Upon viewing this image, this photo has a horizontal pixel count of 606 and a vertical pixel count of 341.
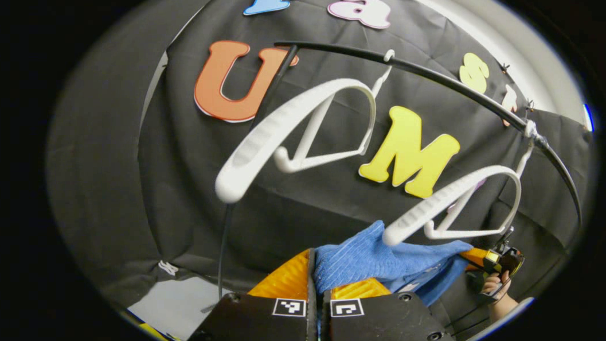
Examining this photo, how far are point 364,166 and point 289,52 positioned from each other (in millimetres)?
404

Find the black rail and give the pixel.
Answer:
[448, 83]

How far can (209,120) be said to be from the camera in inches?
18.38

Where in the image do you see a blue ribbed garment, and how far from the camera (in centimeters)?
(374, 259), 10.3 centimeters

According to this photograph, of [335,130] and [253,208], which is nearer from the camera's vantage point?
[335,130]

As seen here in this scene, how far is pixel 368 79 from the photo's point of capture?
437 millimetres

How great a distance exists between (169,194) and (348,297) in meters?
0.78

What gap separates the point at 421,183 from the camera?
0.54 metres

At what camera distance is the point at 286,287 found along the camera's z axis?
0.08 metres

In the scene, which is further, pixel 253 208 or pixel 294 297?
pixel 253 208

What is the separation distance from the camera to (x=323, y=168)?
1.732ft

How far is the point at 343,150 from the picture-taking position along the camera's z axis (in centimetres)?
51.4

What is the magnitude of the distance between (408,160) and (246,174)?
568mm

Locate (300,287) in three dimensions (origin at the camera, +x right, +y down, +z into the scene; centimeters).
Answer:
(-0.3, 7.3, 8.2)

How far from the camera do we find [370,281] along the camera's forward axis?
0.08 metres

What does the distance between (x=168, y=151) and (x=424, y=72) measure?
2.354 ft

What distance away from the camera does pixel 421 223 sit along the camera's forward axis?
85 mm

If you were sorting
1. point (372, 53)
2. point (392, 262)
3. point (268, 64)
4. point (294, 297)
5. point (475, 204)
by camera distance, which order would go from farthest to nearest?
point (475, 204), point (268, 64), point (372, 53), point (392, 262), point (294, 297)

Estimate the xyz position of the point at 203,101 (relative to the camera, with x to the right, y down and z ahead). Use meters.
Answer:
(-0.297, -0.224, 0.444)
